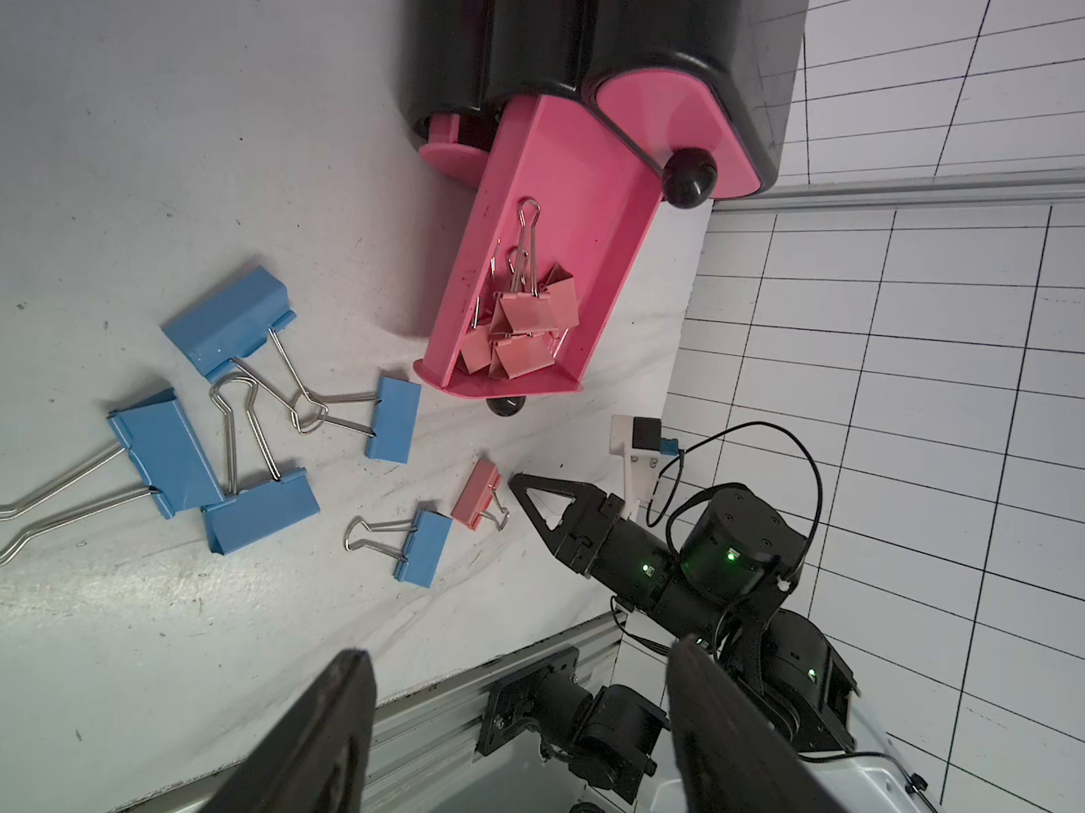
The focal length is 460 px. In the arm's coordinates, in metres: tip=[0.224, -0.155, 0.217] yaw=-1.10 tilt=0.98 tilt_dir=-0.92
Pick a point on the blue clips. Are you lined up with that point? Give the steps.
Blue clips: pixel (165, 452)
Going straight down, the gripper lands at: (136, 444)
Offset right in the picture ≈ 0.008 m
Offset up in the picture ≈ -0.006 m
Picture right, in the arm's axes = (cos(yaw), sin(yaw)) = (cos(-1.10), sin(-1.10)) = (0.454, -0.891)
Picture up, in the arm's axes = (-sin(yaw), cos(yaw)) = (0.891, 0.454)
Move = offset right × picture right + offset up × picture up = 0.008 × (0.454, -0.891) + (-0.006) × (0.891, 0.454) = (-0.002, -0.010) m
Target = tip + move = (0.224, -0.155) + (-0.002, -0.010) = (0.222, -0.165) m
Length of the move = √((-0.002)² + (-0.010)²) = 0.010 m
Lined up (within 0.02 m)? 0.010 < 0.02, so yes
